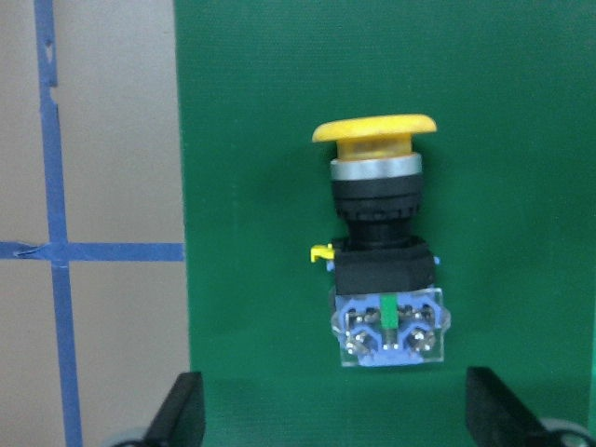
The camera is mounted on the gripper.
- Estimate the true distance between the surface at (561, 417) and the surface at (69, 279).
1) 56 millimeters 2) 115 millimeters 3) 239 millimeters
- 3) 239 millimeters
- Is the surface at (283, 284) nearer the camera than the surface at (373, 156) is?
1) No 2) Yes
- 1) No
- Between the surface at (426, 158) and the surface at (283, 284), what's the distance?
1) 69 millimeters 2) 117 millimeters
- 1) 69 millimeters
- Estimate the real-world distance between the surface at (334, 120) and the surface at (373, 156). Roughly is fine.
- 26 millimeters.
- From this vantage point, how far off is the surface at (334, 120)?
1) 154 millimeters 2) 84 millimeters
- 1) 154 millimeters
